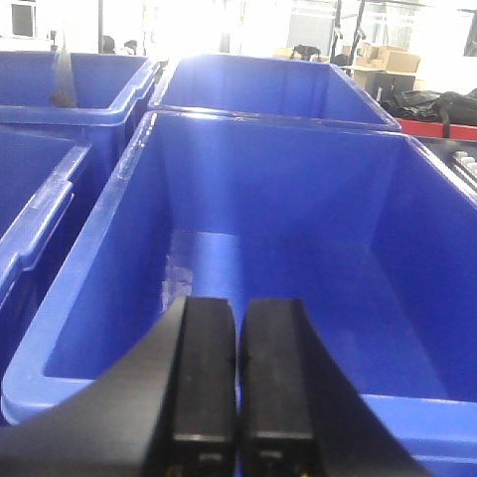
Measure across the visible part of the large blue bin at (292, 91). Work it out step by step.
Real span ~ 33.7 cm
Edge pixels: (161, 79), (372, 99)
Span in the image = sqrt((372 - 161)**2 + (99 - 79)**2) = 212 px
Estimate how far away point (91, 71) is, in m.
0.82
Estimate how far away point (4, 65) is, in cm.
80.3
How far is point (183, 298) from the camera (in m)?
0.12
